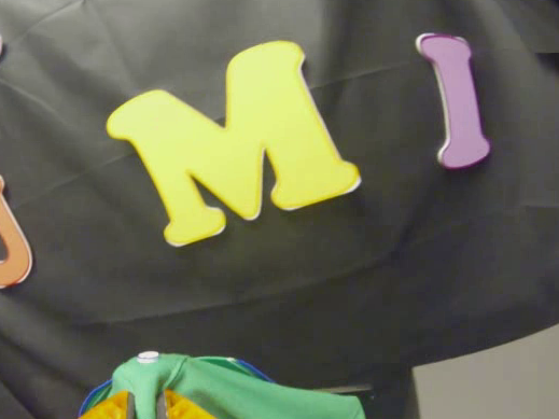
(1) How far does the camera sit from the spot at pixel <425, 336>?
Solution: 69.1 centimeters
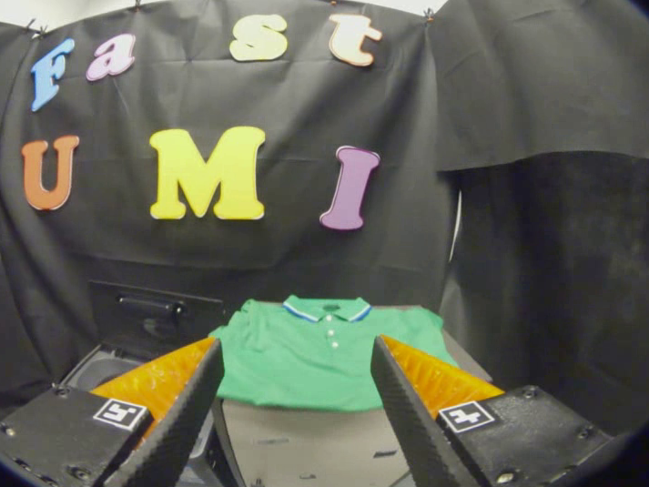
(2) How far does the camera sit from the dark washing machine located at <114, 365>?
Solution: 52.2 centimeters
